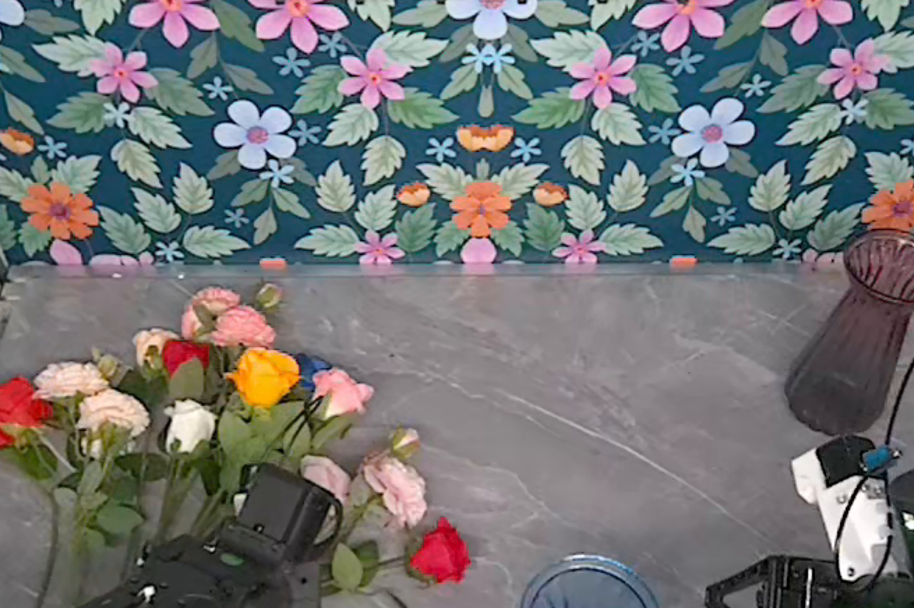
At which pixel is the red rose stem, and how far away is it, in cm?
(440, 557), 94.5 cm
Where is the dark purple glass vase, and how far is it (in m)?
(842, 381), 1.062 m
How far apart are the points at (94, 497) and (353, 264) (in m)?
0.436
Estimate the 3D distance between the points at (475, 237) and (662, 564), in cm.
45.6
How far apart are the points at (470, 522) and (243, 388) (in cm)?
26.4
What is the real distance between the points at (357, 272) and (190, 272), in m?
0.207
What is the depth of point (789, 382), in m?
1.087
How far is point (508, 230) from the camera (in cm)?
121.4
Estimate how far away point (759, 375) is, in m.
1.123
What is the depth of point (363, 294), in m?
1.205
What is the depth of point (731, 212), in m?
1.201
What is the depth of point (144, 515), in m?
1.002
